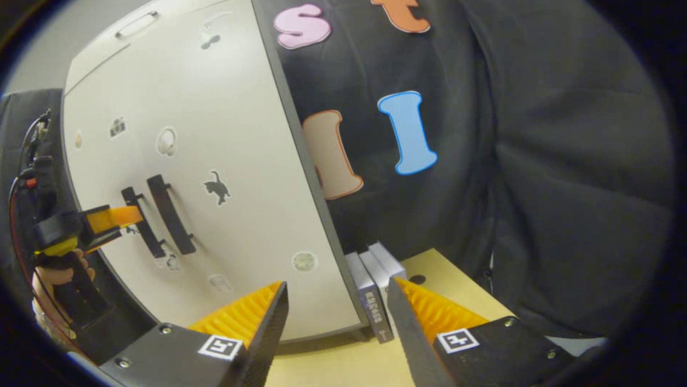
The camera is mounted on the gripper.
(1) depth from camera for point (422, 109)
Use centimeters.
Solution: I'd say 63.9 centimeters.
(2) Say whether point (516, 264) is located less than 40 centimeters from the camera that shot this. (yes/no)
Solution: No
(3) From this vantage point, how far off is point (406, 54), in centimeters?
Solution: Estimated at 59.8 centimeters.
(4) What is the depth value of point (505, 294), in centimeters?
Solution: Depth: 69.9 centimeters.
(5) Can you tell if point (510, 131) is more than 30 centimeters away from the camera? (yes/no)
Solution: Yes
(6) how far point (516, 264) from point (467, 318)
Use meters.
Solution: Around 0.853 meters, point to point.
